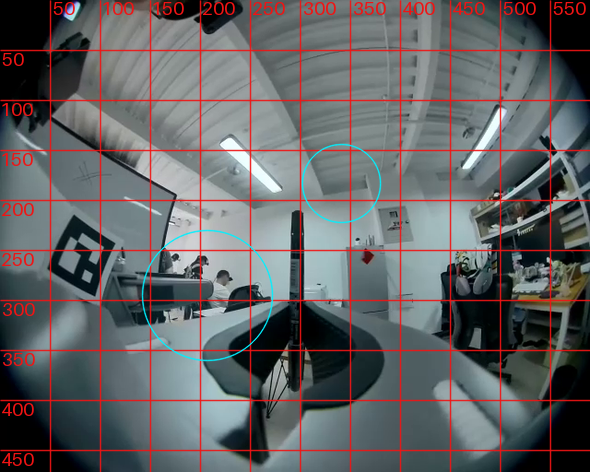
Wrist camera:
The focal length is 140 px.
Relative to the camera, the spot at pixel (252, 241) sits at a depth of 10.1 feet.
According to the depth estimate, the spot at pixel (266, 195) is 10.2 feet from the camera.
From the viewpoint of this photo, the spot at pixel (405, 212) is 6.1 feet away.
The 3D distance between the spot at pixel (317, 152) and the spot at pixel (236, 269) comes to 9.6 feet.
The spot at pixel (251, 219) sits 10.7 feet from the camera.
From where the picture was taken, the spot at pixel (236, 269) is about 10.0 feet away.
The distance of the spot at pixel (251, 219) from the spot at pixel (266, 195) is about 2.3 feet.
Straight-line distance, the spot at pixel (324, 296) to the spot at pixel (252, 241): 6.9 feet.
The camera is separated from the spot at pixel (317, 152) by 6.3 feet.
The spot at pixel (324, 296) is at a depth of 5.2 feet.
